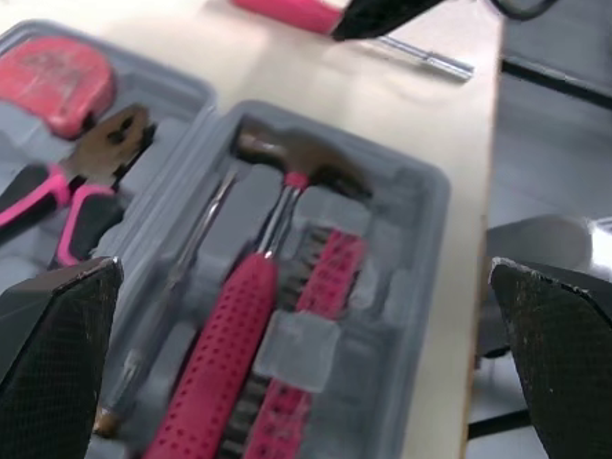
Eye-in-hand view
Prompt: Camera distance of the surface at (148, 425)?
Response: 18.7 centimetres

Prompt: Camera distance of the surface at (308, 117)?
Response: 28.7 centimetres

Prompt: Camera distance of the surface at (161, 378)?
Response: 19.8 centimetres

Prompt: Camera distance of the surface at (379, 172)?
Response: 28.5 centimetres

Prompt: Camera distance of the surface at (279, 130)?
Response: 28.2 centimetres

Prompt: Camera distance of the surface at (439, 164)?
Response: 31.6 centimetres

